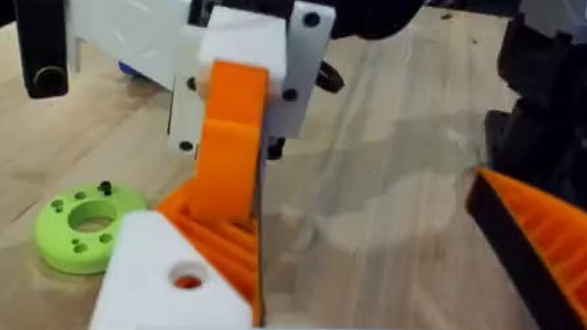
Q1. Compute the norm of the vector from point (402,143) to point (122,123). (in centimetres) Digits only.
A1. 31

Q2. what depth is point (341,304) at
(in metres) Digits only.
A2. 0.35

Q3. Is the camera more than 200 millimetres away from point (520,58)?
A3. yes

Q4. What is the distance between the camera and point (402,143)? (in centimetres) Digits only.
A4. 53

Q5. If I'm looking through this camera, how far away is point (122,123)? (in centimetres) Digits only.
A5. 52

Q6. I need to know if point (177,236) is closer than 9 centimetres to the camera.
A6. no

